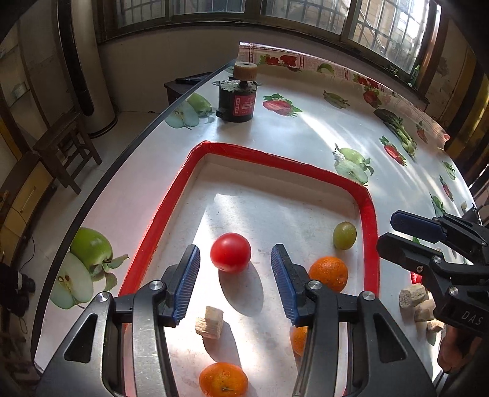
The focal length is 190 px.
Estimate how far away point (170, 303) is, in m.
0.069
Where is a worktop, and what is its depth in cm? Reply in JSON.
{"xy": [306, 131], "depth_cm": 27.9}
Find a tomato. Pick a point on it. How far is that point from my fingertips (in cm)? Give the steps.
Where the fingertips would meet: pixel (234, 249), depth ≈ 13.1 cm
Tomato: pixel (231, 252), depth ≈ 13.7 cm
Forward = object depth - fingertip depth = 13.7 - 13.1 = 0.6 cm
Right of the fingertips ≈ -0.3 cm
Down from the fingertips ≈ 0.4 cm
Distance = sqrt(forward^2 + right^2 + down^2) = sqrt(0.6^2 + (-0.3)^2 + 0.4^2) = 0.8 cm
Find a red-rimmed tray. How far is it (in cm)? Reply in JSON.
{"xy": [368, 214], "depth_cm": 17.2}
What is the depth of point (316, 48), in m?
0.804
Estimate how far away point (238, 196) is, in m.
0.196
